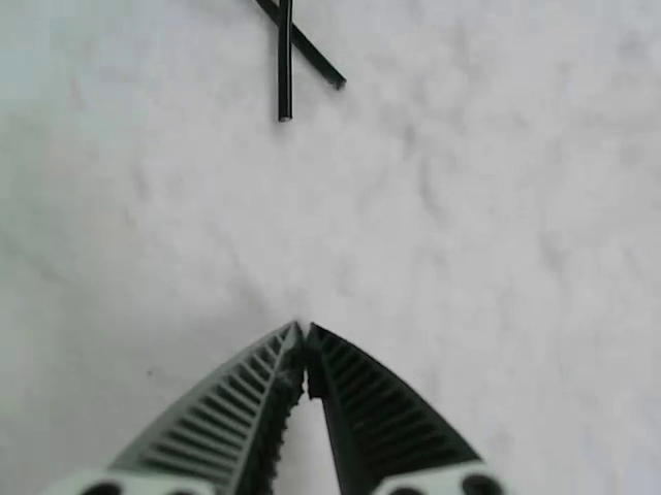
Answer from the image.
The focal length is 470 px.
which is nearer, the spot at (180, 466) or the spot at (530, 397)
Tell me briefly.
The spot at (180, 466) is nearer the lens.
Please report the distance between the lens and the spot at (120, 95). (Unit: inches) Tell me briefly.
Close to 6.2 inches.
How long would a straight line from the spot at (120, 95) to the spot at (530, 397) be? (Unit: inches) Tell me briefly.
I get 6.4 inches.
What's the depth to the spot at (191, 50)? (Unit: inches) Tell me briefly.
Depth: 6.2 inches.
